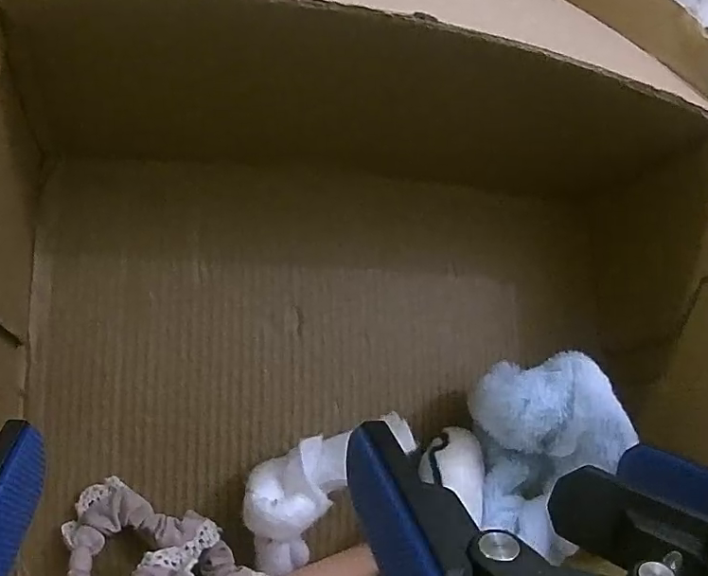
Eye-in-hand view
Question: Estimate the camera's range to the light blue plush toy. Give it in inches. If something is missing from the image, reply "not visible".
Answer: 8.1 inches.

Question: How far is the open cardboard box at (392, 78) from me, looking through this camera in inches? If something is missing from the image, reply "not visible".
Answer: It's 7.3 inches away.

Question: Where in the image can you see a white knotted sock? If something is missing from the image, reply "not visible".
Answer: (297, 498)

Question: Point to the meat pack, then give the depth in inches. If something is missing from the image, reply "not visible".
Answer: not visible

